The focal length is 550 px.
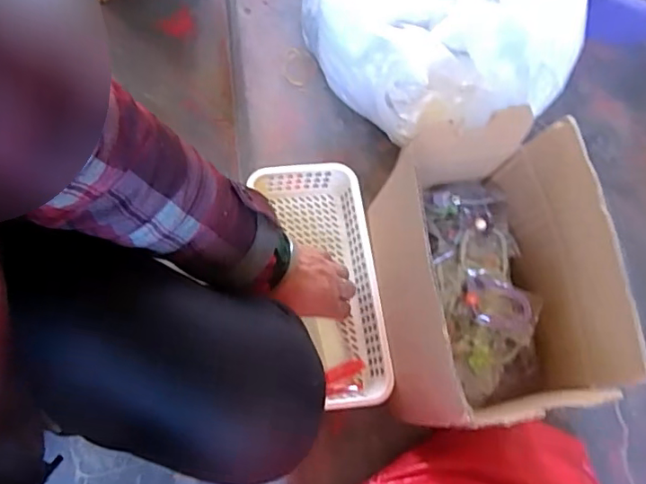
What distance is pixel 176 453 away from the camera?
15.40 inches

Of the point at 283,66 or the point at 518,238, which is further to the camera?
the point at 283,66

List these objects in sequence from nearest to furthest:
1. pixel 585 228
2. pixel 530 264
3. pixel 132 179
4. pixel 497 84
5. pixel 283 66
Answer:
pixel 132 179 → pixel 585 228 → pixel 530 264 → pixel 497 84 → pixel 283 66

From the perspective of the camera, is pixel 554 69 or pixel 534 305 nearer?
pixel 534 305

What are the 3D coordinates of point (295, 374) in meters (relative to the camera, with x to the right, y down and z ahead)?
(-0.021, 0.091, 0.388)

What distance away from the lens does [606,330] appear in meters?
0.481

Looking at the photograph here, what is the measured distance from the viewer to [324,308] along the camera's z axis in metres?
0.559

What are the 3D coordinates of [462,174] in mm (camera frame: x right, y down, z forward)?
(139, -71, 592)

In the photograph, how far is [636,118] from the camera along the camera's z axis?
0.810 meters

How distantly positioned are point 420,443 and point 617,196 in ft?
1.358

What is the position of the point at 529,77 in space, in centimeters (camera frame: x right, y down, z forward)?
(23.5, -19.3, 67.4)

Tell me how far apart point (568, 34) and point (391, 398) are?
44.0 cm

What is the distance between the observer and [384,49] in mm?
614

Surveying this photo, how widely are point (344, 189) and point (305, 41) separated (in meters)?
0.230

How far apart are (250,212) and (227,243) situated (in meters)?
0.037

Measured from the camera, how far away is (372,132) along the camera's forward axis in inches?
28.39

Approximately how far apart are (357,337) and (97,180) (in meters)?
0.384

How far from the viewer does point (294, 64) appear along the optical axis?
0.745 metres

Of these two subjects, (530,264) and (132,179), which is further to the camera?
(530,264)

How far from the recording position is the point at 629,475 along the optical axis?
651 millimetres

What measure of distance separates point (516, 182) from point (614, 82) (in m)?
0.342

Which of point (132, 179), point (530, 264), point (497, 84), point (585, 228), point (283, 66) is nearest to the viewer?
point (132, 179)

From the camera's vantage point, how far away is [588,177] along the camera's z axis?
489 millimetres
